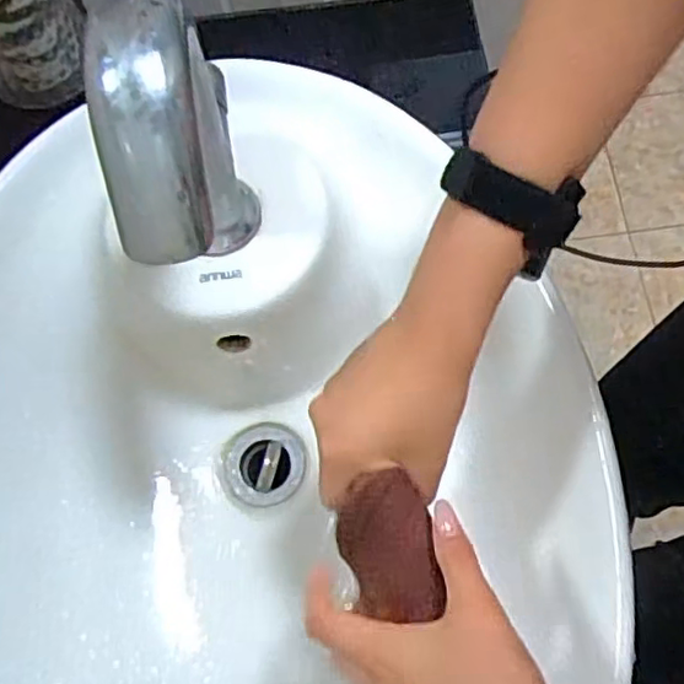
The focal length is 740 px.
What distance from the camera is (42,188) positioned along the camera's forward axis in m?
0.51

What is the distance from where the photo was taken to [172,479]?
1.801 ft

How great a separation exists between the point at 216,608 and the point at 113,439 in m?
0.14

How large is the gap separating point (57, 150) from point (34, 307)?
0.11 metres

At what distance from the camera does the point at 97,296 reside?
538 mm

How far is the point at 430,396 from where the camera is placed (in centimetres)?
34.7

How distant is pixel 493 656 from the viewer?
0.943 feet

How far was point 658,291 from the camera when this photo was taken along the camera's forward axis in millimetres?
1309

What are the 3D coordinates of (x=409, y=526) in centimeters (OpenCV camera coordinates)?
(3.2, 8.8, 34.9)

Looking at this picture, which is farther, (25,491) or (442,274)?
(25,491)

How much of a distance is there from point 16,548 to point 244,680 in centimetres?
17.6

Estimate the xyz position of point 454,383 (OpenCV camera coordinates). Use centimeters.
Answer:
(5.3, 2.0, 34.4)

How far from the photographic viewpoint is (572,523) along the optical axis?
0.44m

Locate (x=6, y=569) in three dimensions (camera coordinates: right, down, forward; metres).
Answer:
(-0.215, 0.146, 0.482)

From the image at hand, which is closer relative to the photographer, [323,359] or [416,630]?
[416,630]

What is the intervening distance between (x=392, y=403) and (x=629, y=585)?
18.1 centimetres

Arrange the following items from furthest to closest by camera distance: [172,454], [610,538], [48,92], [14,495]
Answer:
[48,92], [172,454], [14,495], [610,538]

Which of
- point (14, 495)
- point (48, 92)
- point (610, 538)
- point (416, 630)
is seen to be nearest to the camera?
point (416, 630)

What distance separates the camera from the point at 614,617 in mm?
399

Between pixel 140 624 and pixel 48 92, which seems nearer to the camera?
pixel 140 624

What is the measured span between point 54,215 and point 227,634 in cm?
31.5

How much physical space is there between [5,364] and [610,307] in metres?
1.08

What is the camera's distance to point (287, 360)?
51.2 cm
